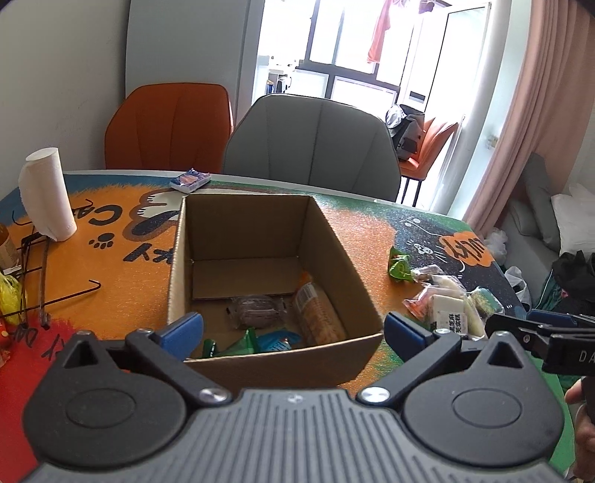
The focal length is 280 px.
### Distance of the small blue pack @ 189,180 from the lens? Give it in centimeters. Return JSON.
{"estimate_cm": 50.2}

### Depth estimate for the brown wrapped cake @ 256,311, please. Give it in centimeters. Return JSON.
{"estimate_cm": 27.8}

### If you measured from the camera, would the grey chair @ 312,141 or the orange cracker pack @ 315,312 be closer? Return JSON.
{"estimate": "orange cracker pack"}

### quick check: the spot at pixel 242,323 or the spot at pixel 138,389 closer to cam? Return JSON.
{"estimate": "spot at pixel 138,389"}

### Work out how far the spot at pixel 241,284 is from the camera's viewpoint. Give it in centimeters. Return JSON.
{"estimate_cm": 33.2}

### how far between the orange cracker pack @ 315,312 and the open cardboard box @ 346,256
Give it in centimeters. Return JSON.
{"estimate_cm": 6.2}

### Give me the depth of the orange chair @ 167,125. Give it in centimeters. Return JSON.
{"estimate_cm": 79.8}

